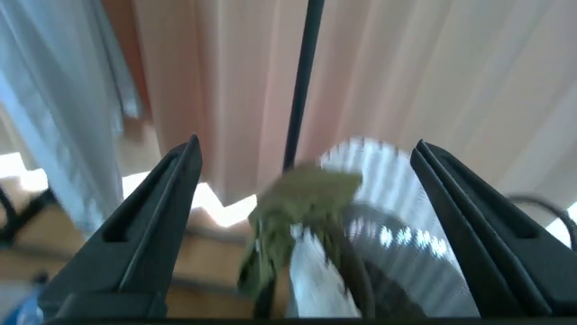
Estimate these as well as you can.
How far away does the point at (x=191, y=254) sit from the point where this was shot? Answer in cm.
80.8 cm
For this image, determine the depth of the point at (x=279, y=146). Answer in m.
0.851 m
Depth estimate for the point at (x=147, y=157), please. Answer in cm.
89.9 cm
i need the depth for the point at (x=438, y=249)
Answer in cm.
57.3 cm
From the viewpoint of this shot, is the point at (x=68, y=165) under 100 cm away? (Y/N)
Y
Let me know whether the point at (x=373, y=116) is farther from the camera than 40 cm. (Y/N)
Y
